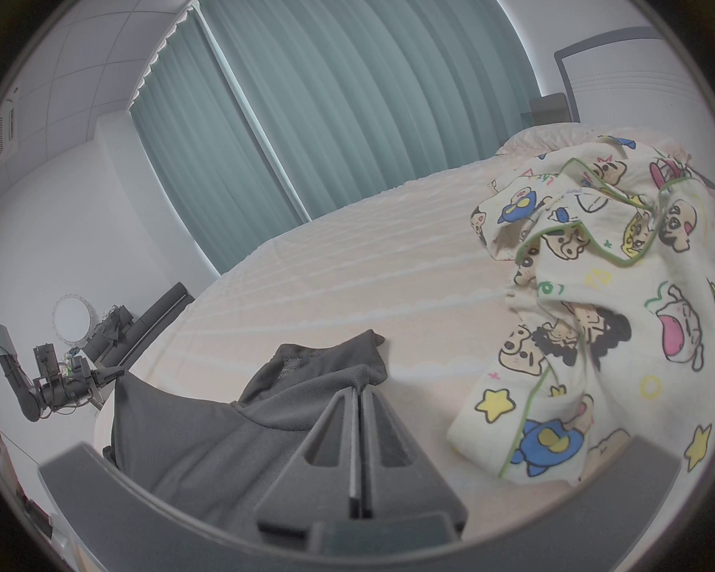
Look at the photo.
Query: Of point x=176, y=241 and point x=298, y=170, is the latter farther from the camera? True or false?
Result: false
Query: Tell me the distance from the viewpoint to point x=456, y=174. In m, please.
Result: Point x=456, y=174 sits 0.66 m from the camera.
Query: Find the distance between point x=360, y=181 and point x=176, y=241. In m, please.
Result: The 3D distance between point x=360, y=181 and point x=176, y=241 comes to 2.16 m.
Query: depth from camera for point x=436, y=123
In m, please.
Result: The range from the camera to point x=436, y=123 is 0.93 m.
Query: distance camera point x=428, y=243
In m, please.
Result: Point x=428, y=243 has a depth from the camera of 0.32 m.
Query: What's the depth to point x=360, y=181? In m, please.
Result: The z-distance from the camera to point x=360, y=181 is 1.25 m.
